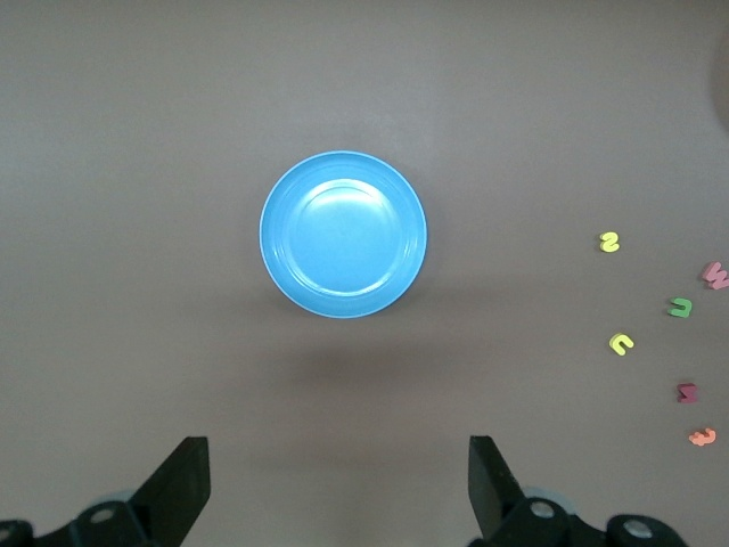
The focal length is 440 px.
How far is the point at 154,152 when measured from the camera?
20.67 inches

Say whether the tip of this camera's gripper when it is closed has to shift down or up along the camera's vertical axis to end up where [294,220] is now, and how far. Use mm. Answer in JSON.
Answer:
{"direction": "up", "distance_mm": 132}

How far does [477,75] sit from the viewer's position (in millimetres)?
514

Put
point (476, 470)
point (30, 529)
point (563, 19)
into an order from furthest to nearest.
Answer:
point (563, 19) → point (476, 470) → point (30, 529)

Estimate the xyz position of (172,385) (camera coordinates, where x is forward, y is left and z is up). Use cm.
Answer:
(57.3, 25.5, -14.0)

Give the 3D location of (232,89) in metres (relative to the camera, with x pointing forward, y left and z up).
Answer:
(0.514, 0.158, 0.221)

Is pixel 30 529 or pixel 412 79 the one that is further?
pixel 412 79

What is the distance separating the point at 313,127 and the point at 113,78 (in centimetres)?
24.0

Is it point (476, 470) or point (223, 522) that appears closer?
point (476, 470)

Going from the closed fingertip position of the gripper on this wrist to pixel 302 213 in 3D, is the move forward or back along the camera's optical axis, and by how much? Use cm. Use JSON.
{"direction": "forward", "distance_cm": 36.8}

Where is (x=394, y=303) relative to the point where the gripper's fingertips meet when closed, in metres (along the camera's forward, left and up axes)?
(0.393, -0.044, 0.031)

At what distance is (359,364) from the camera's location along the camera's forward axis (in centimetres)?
57.0

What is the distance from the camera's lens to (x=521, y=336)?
56.6 centimetres

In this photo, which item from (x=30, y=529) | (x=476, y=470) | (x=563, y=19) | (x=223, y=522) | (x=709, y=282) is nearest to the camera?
(x=30, y=529)

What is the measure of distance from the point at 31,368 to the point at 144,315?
0.553 ft

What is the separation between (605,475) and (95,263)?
0.727 meters

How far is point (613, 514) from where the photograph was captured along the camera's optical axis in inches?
23.95

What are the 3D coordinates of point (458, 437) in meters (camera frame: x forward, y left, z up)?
(0.587, -0.121, -0.212)

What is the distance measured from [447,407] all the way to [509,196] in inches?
11.08

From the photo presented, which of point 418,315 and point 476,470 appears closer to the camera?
point 476,470

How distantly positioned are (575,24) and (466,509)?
24.80 inches

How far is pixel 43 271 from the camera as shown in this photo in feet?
1.796

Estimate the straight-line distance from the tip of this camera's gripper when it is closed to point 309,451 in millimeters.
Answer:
463

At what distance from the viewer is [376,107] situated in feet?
1.702

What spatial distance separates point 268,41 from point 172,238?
26.0 cm

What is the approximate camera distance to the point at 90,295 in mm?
553

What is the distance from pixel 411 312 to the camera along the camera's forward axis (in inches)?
22.03
